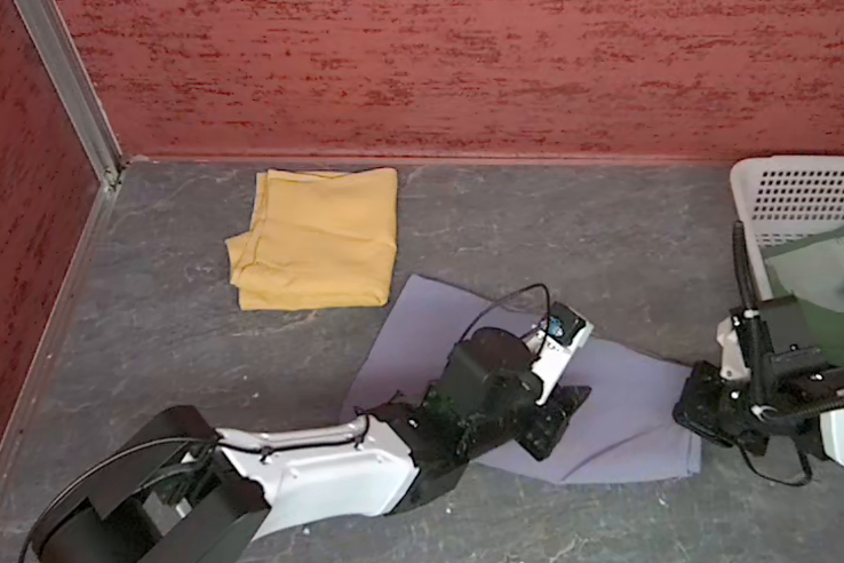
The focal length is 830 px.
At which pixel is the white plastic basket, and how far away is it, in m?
(774, 199), 1.144 m
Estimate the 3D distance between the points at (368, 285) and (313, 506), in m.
0.523
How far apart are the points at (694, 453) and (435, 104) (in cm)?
60.6
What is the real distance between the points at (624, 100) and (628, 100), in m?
0.005
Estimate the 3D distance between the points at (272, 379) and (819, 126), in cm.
86.5
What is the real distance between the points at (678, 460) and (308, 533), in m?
0.403
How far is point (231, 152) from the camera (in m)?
1.290
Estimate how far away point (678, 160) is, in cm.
128.9
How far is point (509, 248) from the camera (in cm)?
115.3
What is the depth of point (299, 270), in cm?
108.7
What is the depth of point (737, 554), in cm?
87.8
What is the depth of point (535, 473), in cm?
92.2
